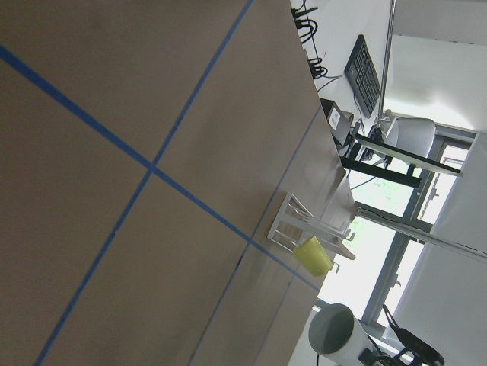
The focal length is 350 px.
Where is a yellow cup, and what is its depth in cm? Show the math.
Position in the image: (310, 253)
Opposite edges: (303, 244), (324, 272)
Apparent size = sqrt((324 - 303)^2 + (272 - 244)^2) = 35 px
Actual size: about 8.6 cm
Depth = focal length * actual size / apparent size = 350 * 8.6 / 35 = 86.0 cm
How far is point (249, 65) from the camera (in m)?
0.64
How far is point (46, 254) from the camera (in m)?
0.43
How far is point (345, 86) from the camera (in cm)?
129.5
